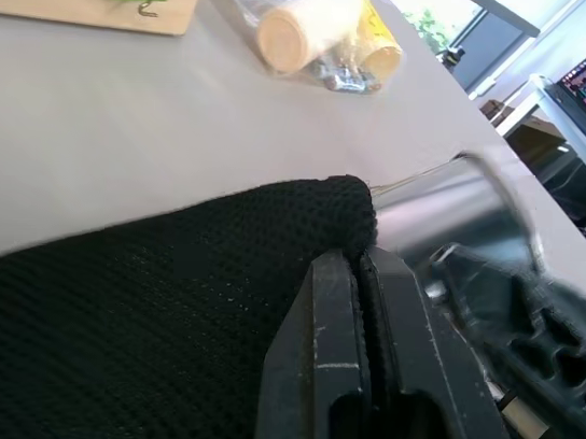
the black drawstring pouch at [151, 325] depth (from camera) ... 108 mm
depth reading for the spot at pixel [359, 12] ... 363 mm
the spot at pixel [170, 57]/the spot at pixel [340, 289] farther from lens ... the spot at pixel [170, 57]
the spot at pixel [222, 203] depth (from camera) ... 130 mm
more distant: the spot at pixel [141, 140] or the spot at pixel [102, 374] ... the spot at pixel [141, 140]
